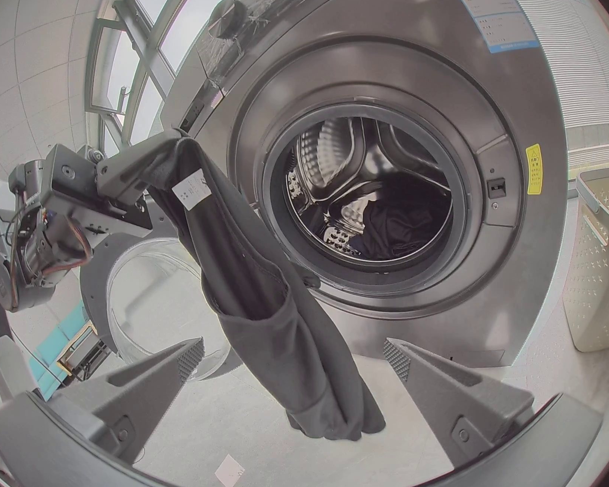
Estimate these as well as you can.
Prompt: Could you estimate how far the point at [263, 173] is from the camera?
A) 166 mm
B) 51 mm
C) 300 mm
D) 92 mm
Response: C

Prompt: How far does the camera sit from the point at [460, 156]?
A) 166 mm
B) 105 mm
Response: A

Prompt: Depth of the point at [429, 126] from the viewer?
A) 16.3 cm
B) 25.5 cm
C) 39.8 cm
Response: A

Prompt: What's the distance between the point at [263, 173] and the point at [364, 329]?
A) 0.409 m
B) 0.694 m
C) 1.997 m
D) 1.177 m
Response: A

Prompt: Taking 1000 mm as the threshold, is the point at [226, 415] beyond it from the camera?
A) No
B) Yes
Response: A

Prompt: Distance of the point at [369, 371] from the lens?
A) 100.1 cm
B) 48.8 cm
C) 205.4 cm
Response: B

